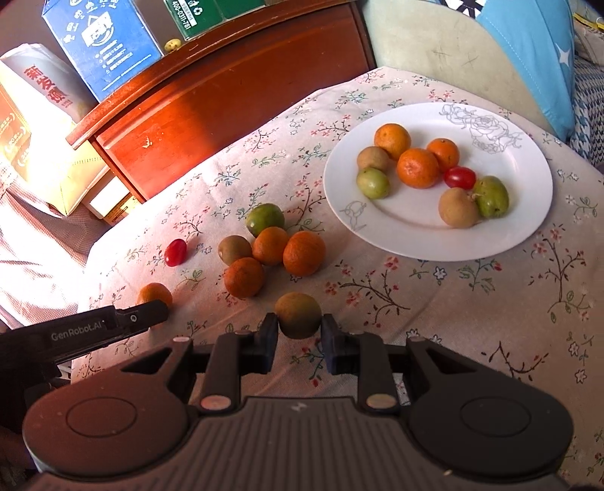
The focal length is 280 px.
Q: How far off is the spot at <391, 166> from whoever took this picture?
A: Around 23 centimeters.
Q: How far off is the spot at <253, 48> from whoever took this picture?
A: Around 31 centimeters.
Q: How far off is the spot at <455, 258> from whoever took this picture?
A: Around 15 centimeters.
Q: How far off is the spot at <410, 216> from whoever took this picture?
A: Around 19 centimeters.
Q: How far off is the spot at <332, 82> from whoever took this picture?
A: Around 39 centimeters.
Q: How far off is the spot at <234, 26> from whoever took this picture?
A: Around 27 centimeters.
